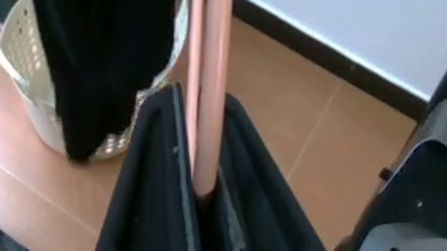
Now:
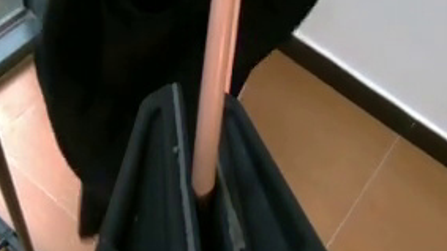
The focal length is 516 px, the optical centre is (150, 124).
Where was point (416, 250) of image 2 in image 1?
[364, 185]
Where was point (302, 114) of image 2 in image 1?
[247, 68]
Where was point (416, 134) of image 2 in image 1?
[356, 77]
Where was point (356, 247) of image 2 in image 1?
[308, 188]
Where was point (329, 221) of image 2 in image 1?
[280, 167]
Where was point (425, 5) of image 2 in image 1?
out of view
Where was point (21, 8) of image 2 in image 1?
out of view
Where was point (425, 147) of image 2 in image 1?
[366, 88]
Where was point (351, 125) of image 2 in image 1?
[295, 74]
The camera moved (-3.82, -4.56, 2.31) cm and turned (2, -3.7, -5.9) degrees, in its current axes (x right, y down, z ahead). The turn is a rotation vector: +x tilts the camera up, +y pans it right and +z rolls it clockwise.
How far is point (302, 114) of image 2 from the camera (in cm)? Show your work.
Match in image 1: (247, 68)
Lens distortion: small
With the camera's turn undone = (247, 68) rotated by (-2, 3.7, 5.9) degrees = (286, 98)
Parallax in x = 286 - 302 = -16 px
Pixels from centre = 286 - 150 = 136 px
Depth = (focal length · move right - pixels from centre · move ahead) / parallax = (516 · (-3.82) - 136 · 2.31) / (-16) = (-1971.12 - 314.16) / (-16) = -2285.28 / (-16) = 142.8 cm
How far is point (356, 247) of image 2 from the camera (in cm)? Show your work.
Match in image 1: (308, 188)
Lens distortion: small
With the camera's turn undone = (308, 188) rotated by (-2, 3.7, 5.9) degrees = (338, 226)
Parallax in y = 226 - 247 = -21 px
Pixels from centre = 226 - 124 = 102 px
Depth = (focal length · move down - pixels from centre · move ahead) / parallax = (516 · (-4.56) - 102 · 2.31) / (-21) = (-2352.96 - 235.62) / (-21) = -2588.58 / (-21) = 123.3 cm
